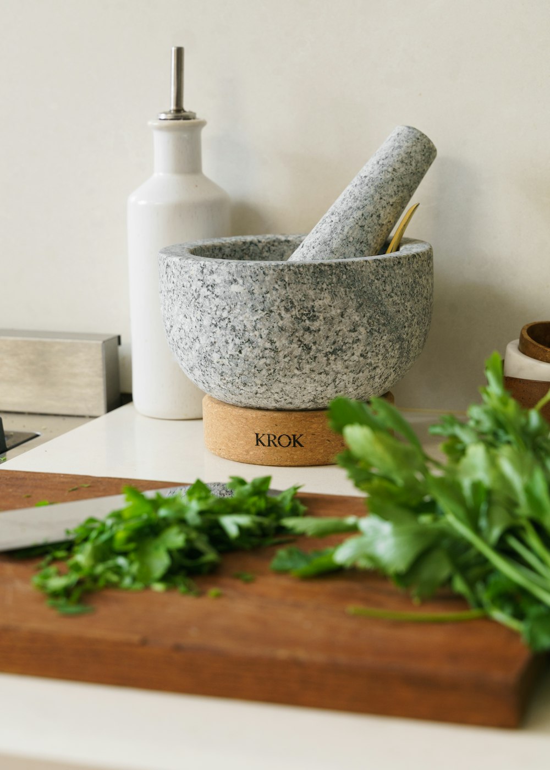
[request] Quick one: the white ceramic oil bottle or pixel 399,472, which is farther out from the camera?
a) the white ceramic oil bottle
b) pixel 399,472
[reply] a
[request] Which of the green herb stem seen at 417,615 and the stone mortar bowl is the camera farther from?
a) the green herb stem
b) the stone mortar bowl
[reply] b
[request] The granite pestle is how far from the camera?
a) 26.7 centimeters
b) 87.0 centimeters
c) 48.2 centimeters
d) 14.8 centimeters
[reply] b
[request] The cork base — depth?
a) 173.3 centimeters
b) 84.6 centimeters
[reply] b
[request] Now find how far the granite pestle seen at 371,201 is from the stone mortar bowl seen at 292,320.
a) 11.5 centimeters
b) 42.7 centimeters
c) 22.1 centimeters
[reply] a
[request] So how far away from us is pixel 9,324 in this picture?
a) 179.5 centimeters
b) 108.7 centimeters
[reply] b
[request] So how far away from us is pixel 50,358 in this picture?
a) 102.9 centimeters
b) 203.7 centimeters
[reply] a
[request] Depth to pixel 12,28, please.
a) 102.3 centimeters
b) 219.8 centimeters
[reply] a
